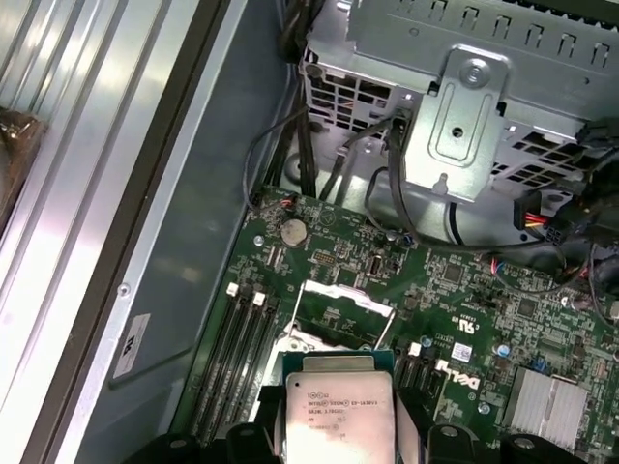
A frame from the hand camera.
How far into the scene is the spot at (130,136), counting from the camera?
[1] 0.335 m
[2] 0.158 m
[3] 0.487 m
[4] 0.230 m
1

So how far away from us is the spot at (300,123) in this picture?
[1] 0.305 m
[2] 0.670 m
1

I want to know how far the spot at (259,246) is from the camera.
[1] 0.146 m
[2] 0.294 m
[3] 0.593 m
2

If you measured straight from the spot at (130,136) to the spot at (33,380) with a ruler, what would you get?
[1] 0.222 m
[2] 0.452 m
1

